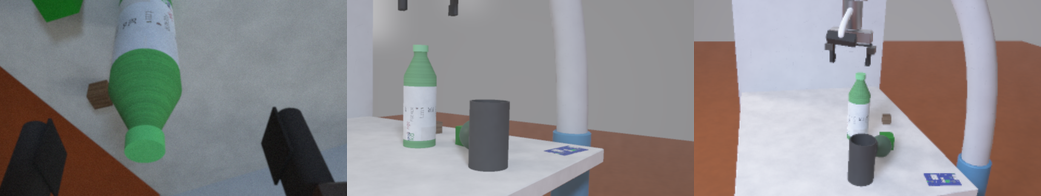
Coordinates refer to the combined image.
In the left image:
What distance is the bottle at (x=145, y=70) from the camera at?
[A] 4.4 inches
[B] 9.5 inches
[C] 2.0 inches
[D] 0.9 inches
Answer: B
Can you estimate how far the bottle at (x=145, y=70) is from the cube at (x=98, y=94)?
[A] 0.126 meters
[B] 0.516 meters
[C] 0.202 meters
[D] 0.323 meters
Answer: C
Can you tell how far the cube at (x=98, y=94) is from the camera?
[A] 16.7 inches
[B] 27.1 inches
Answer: A
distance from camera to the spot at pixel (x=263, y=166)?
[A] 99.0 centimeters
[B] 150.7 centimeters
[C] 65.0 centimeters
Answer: C
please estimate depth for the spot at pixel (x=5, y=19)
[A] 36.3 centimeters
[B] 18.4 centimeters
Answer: A
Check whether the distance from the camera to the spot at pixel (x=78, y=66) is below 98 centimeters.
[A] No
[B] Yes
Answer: B
